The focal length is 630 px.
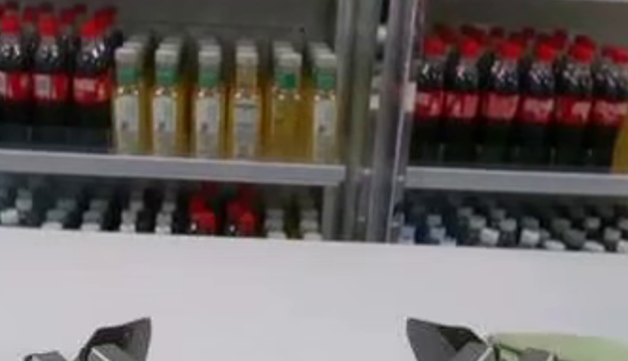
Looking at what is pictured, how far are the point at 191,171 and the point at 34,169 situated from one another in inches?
11.22

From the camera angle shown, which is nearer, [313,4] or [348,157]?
[348,157]

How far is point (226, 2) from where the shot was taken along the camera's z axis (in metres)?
1.408

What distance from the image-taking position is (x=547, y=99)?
3.956 ft

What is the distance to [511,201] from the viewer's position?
1.480 meters

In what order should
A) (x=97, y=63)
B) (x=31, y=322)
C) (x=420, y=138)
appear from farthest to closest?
(x=420, y=138), (x=97, y=63), (x=31, y=322)

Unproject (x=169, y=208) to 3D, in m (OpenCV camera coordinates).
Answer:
(-0.303, 0.059, 1.272)

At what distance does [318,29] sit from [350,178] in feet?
1.580

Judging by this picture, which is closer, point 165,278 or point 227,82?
point 165,278

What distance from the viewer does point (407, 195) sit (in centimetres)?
145.7

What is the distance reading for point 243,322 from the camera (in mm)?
476

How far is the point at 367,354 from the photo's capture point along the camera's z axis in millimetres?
455

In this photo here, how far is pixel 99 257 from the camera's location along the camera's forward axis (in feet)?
1.805

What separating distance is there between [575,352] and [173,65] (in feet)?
2.783

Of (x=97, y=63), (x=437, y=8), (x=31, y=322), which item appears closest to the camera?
(x=31, y=322)

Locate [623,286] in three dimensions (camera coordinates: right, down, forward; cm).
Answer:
(28.2, 9.8, 60.8)

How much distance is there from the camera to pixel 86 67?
107.1cm

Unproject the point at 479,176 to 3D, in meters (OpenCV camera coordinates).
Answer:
(0.302, -0.007, 1.201)

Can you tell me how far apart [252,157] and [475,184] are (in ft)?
1.375

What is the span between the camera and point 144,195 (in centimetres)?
133.0

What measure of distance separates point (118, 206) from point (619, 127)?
3.288 feet

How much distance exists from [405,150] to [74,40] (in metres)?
0.616

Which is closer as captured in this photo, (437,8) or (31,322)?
(31,322)
